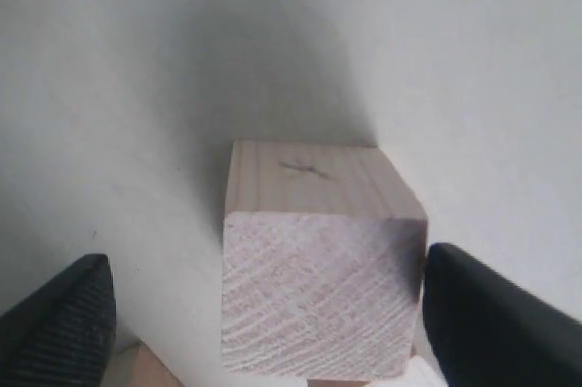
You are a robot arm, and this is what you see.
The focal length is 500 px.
1. Can I get the width of the small cube?
A. 0.05 metres
B. 0.09 metres
A
2. distance camera the small cube
A. 0.07 metres
B. 0.12 metres
B
3. What would the small cube measure tip to tip?
A. 0.07 metres
B. 0.13 metres
A
